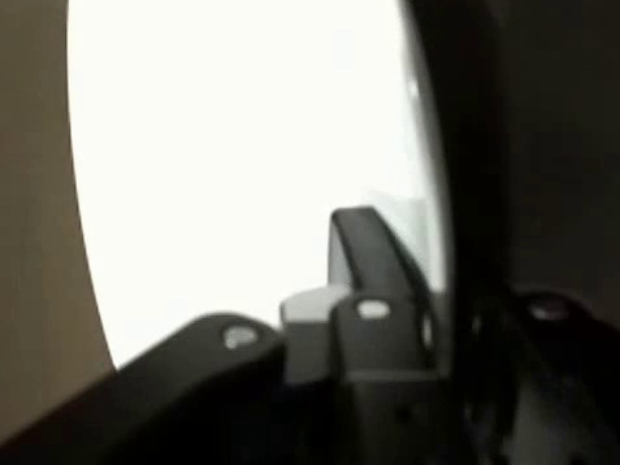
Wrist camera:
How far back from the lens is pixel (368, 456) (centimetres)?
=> I'd say 9.4 cm.
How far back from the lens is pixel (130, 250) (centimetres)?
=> I'd say 28.5 cm.
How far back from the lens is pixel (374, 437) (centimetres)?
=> I'd say 9.6 cm.
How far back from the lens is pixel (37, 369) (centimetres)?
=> I'd say 48.2 cm.
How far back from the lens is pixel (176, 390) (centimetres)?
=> I'd say 10.9 cm.
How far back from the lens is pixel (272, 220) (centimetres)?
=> I'd say 23.2 cm.
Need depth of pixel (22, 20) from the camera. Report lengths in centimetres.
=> Close to 38.9 cm.
